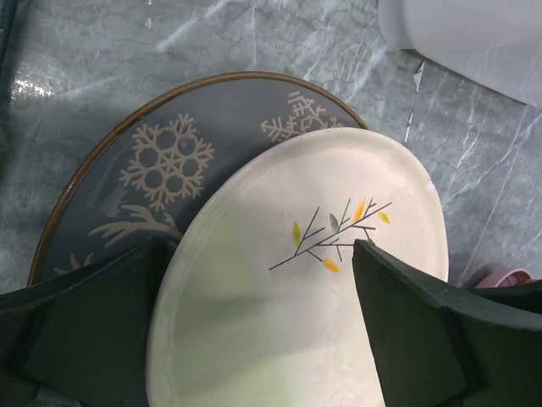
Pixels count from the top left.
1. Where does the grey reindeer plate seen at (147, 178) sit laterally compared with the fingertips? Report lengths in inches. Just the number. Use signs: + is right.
-2
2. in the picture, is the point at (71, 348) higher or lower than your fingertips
lower
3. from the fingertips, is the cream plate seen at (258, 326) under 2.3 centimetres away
nope
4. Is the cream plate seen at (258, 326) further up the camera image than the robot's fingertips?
nope
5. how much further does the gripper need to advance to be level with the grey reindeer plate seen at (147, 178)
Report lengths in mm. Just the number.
17
